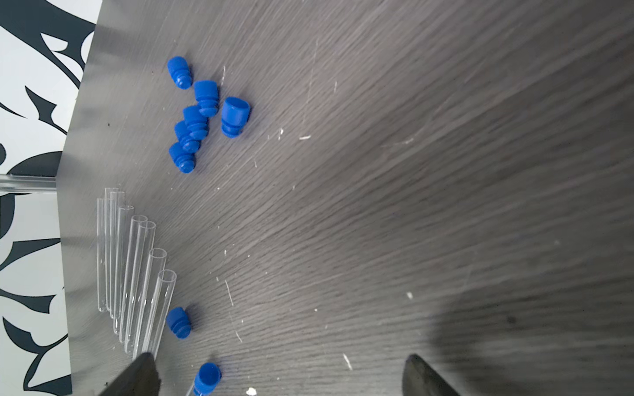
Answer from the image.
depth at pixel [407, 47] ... 11.5 centimeters
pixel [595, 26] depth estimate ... 8.3 centimeters
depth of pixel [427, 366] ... 8.4 centimeters
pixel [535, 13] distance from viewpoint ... 9.1 centimeters
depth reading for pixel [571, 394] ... 8.4 centimeters
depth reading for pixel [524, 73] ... 9.2 centimeters
